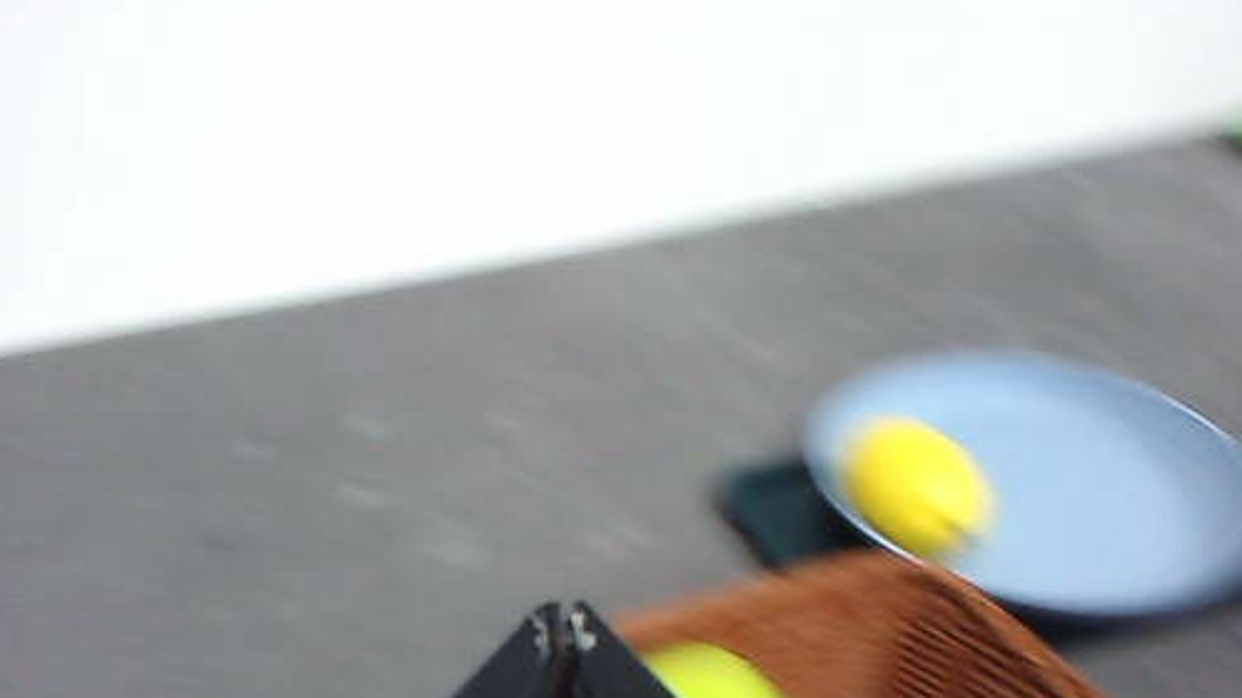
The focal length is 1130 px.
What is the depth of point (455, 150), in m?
0.818
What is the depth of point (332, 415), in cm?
68.9
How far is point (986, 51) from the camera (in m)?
0.937
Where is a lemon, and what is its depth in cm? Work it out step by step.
Pixel: (919, 487)
Edge pixels: (862, 431), (969, 539)
Apparent size = sqrt((969 - 862)**2 + (539 - 431)**2) = 152 px
Actual size ~ 7.0 cm
Distance = focal length * actual size / apparent size = 1130 * 7.0 / 152 = 52.0 cm
